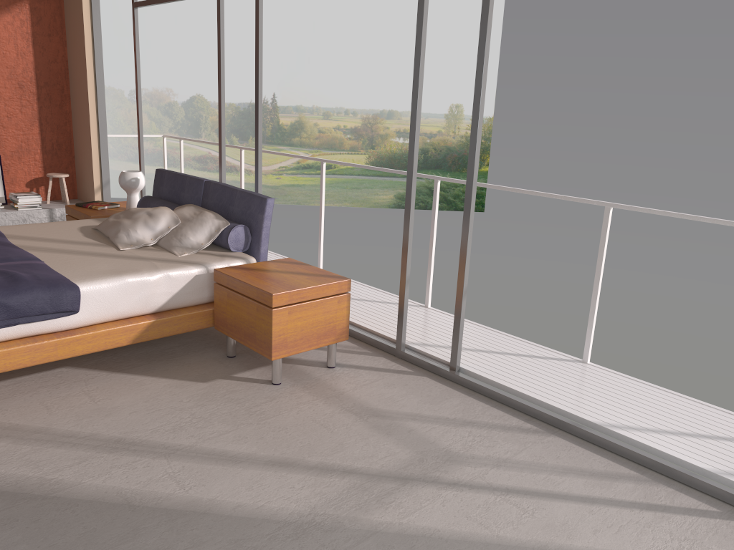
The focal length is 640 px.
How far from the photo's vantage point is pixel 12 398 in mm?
3319

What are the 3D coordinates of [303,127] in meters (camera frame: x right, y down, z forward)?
(-2.37, -5.50, 23.74)

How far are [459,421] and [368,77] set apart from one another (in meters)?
21.6

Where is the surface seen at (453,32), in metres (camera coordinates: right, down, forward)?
(3.14, -8.83, 23.13)

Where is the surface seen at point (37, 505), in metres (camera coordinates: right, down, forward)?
(-1.29, 0.90, 2.48)

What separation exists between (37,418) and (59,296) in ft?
2.05

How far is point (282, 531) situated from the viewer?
2.40 metres

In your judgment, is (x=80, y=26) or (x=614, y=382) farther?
(x=80, y=26)

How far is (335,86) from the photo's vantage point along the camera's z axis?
23413mm

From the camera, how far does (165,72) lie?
2299 centimetres

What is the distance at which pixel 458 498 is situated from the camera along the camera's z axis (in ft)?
8.73

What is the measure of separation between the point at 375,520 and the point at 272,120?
73.7ft

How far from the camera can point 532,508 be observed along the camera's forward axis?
261cm

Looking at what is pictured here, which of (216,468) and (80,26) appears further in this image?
(80,26)

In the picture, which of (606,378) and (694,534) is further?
(606,378)

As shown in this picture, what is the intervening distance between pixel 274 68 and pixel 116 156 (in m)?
6.76

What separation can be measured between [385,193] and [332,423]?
21703mm

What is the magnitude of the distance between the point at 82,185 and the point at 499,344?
571 centimetres

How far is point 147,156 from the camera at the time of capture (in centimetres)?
2372

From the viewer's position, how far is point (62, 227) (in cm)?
476

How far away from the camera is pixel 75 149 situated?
300 inches

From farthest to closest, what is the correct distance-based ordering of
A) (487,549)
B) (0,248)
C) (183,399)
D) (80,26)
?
(80,26) > (0,248) > (183,399) > (487,549)

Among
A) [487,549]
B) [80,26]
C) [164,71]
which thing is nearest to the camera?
[487,549]
